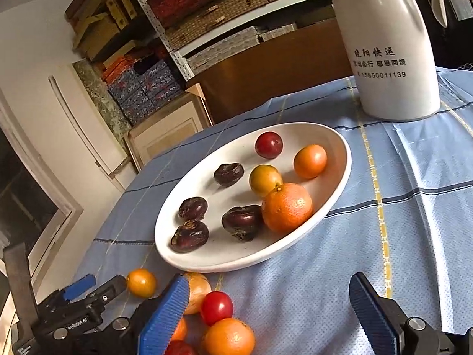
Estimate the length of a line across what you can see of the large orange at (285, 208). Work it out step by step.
Physical size ≈ 4.6 cm
Edges: (266, 224), (306, 191)
Size in the image = √((306 − 266)² + (224 − 191)²) = 52 px
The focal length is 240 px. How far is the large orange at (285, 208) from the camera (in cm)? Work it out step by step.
Distance = focal length × physical size / size in the image = 240 × 4.6 / 52 = 21.2 cm
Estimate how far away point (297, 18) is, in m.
0.849
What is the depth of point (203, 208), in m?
0.292
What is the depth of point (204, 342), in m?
0.153
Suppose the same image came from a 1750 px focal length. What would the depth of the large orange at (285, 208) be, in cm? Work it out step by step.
Distance = focal length × physical size / size in the image = 1750 × 4.6 / 52 = 154.8 cm
